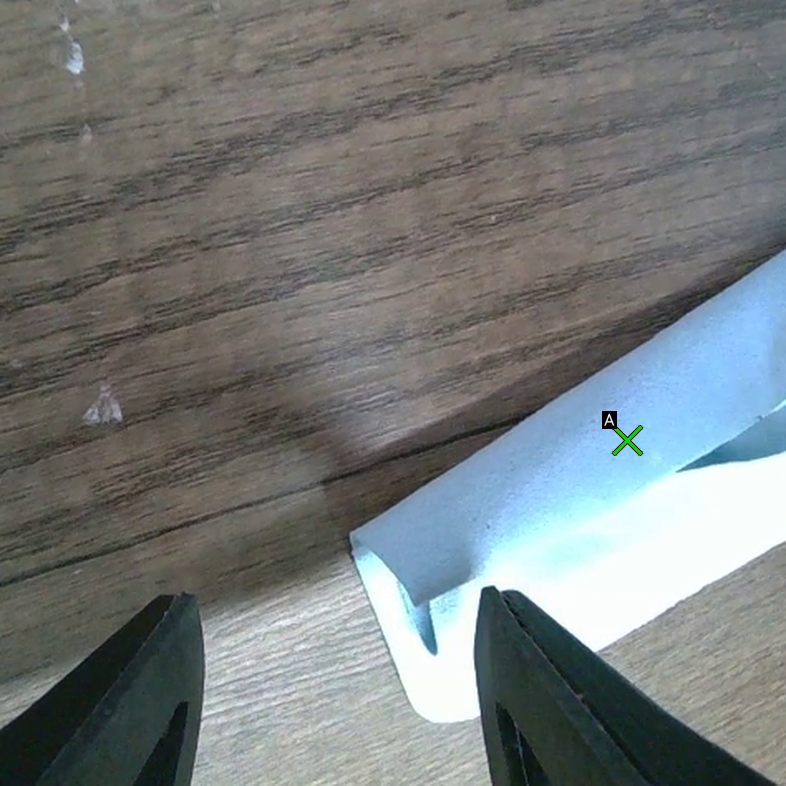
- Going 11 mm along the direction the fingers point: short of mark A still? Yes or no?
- Yes
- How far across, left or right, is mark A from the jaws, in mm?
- Right by 48 mm
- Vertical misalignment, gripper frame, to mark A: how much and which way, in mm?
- Up by 18 mm
